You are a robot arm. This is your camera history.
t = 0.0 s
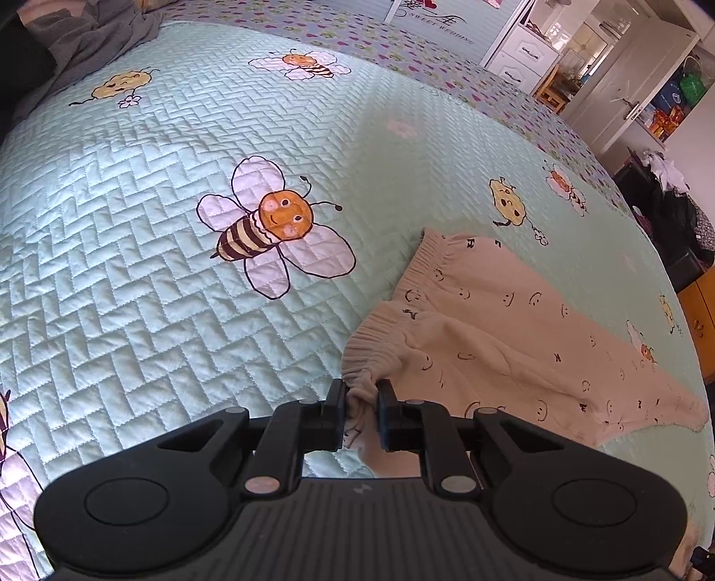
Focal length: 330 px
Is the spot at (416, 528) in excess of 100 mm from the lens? no
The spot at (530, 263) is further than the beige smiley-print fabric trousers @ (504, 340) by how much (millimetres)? Estimated 111 mm.
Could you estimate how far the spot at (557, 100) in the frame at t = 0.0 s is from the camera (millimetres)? It's roughly 3086 mm from the lens.
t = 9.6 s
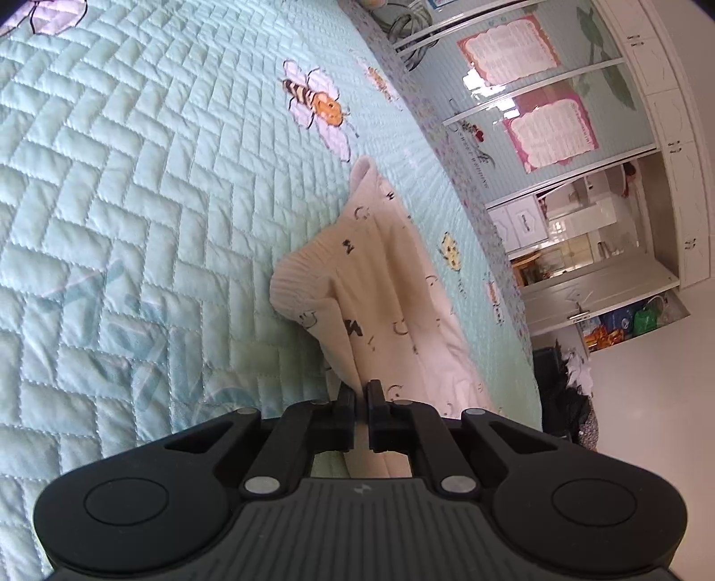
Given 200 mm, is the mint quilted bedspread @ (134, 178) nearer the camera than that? yes
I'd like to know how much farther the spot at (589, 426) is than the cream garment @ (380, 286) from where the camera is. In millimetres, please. By about 1319 mm.
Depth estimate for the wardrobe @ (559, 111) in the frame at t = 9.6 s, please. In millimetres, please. About 1754 mm from the camera.
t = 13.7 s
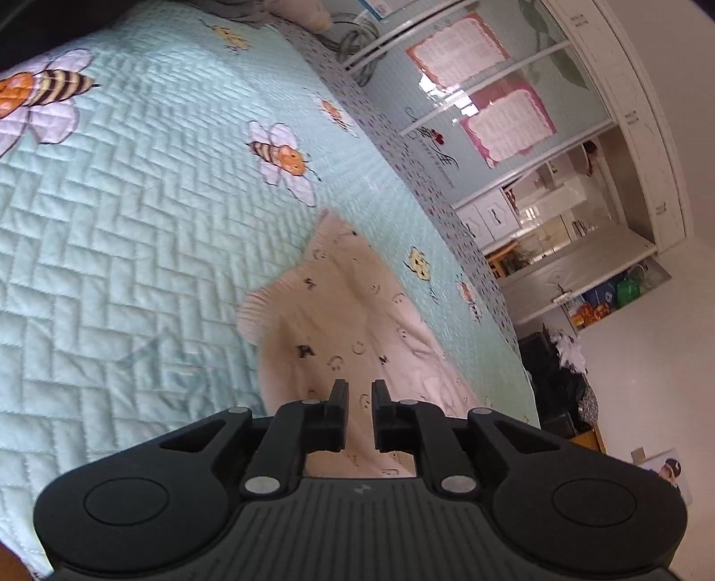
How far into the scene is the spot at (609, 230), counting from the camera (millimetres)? It's about 2697 mm away.
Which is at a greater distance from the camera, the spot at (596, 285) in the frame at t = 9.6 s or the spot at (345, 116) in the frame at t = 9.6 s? The spot at (596, 285) in the frame at t = 9.6 s, it's more distant.
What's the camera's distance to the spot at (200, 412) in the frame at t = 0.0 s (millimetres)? The camera is 176 mm from the spot at (200, 412) in the frame at t = 0.0 s.
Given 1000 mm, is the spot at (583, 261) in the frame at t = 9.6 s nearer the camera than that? no
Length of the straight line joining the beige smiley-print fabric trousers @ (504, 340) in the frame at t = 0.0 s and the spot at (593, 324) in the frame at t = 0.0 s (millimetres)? Roughly 189 mm in a straight line.
